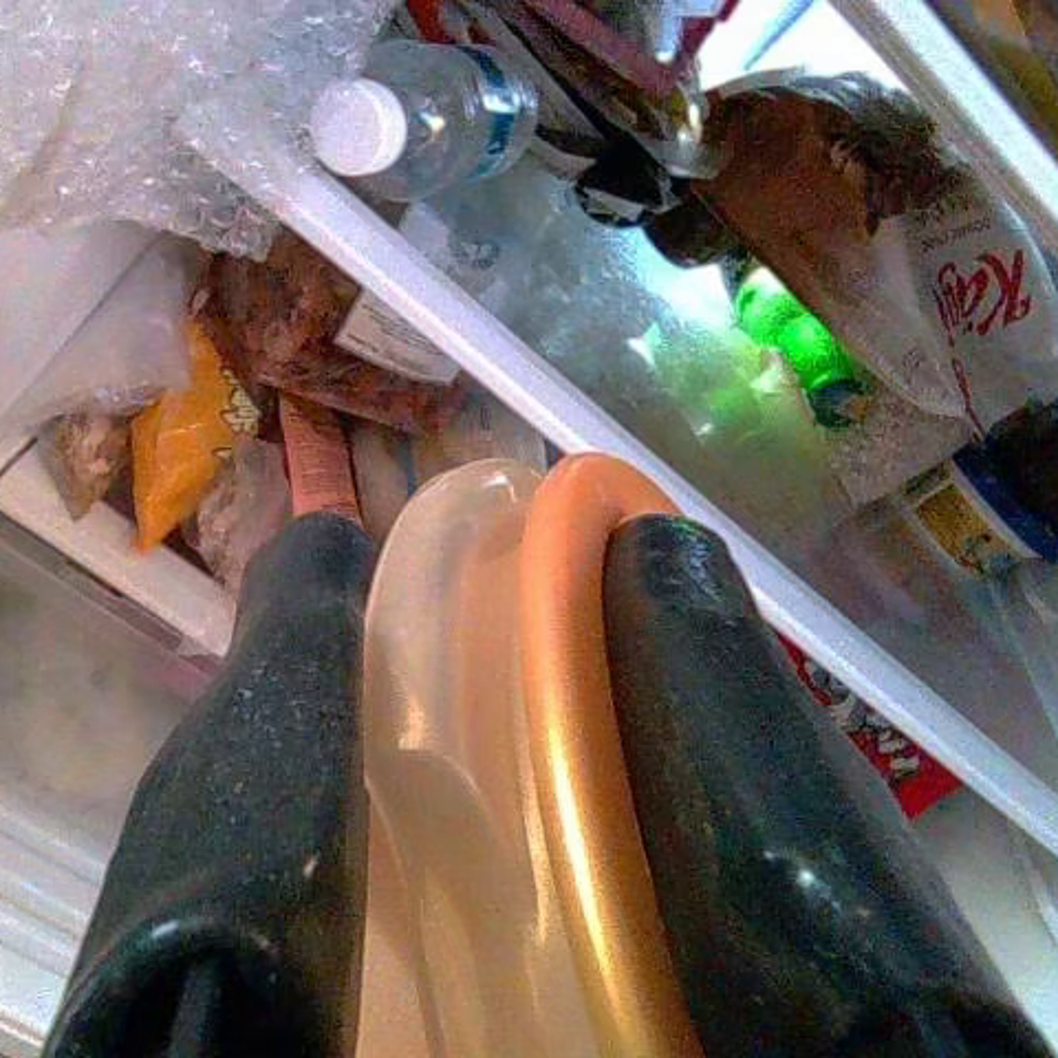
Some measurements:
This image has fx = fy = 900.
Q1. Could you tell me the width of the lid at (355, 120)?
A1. 3.1 cm.

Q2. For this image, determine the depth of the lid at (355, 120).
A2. 28.6 cm.

